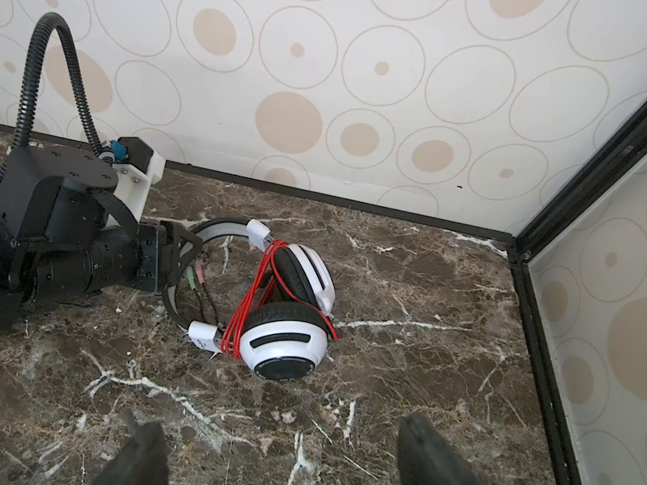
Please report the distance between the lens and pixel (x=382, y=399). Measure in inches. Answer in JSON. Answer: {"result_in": 18.3}
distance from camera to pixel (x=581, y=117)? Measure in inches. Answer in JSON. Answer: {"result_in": 20.0}
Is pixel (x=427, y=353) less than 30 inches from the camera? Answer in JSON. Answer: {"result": true}
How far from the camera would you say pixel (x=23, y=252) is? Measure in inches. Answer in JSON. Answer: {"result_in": 9.5}
